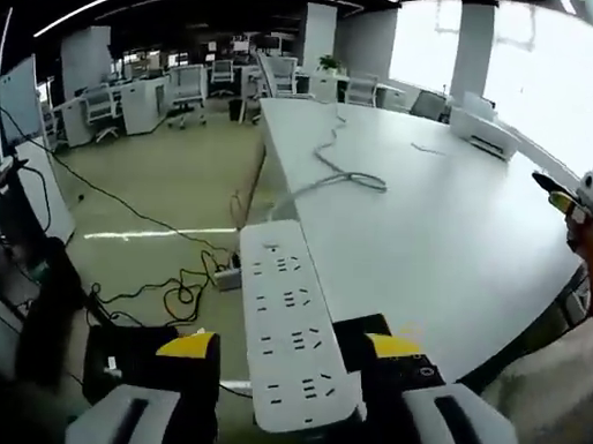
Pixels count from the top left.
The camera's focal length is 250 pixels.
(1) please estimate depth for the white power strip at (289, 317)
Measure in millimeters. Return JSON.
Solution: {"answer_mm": 194}
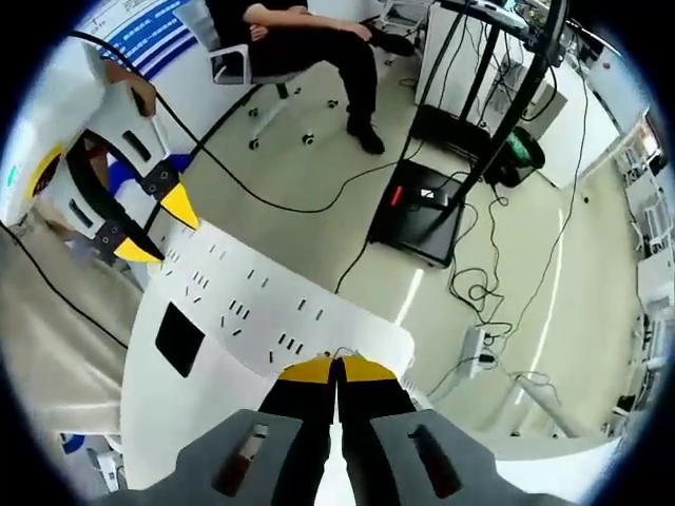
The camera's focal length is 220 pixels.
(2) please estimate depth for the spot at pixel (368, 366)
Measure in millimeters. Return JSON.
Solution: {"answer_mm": 91}
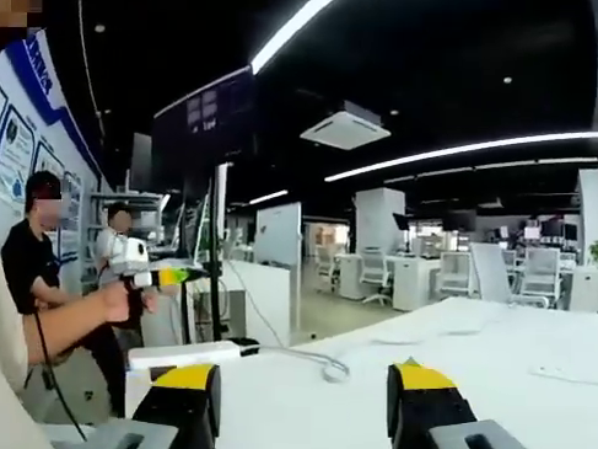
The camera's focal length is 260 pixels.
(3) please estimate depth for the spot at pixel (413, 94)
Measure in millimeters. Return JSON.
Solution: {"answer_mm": 2614}
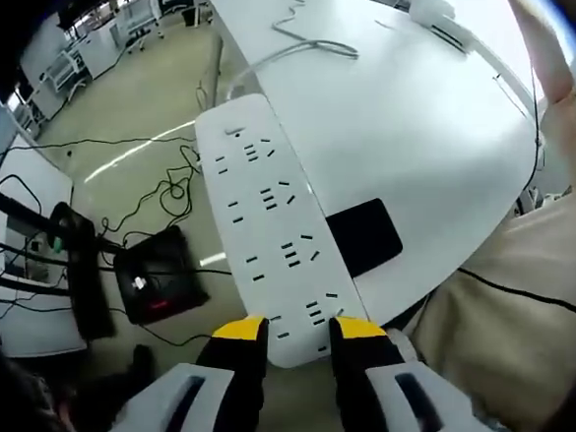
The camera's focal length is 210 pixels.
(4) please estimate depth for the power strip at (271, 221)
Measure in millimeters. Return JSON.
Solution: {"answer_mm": 139}
